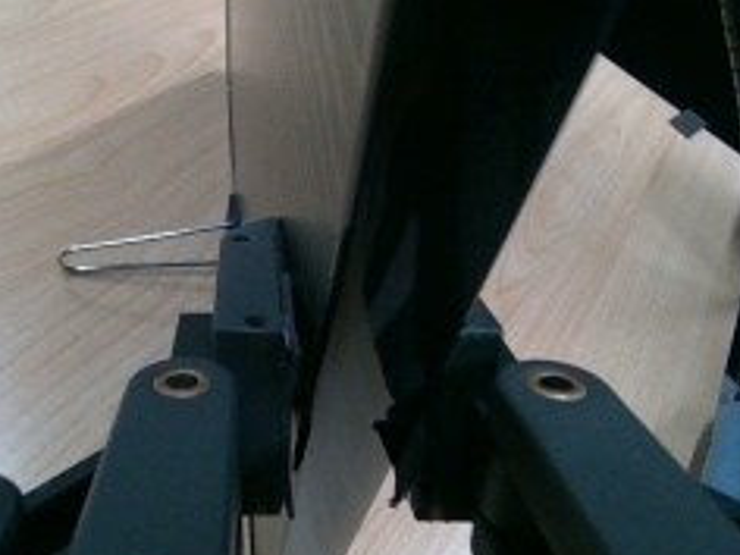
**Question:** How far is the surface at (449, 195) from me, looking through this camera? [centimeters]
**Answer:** 5.9 centimeters

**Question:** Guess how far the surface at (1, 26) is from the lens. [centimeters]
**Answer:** 31.8 centimeters

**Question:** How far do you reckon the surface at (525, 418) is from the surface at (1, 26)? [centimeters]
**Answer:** 34.7 centimeters

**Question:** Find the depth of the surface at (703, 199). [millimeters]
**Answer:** 549 millimeters

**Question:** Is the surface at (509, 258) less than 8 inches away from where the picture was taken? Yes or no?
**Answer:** No

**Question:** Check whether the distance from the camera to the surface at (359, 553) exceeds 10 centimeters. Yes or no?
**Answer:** Yes

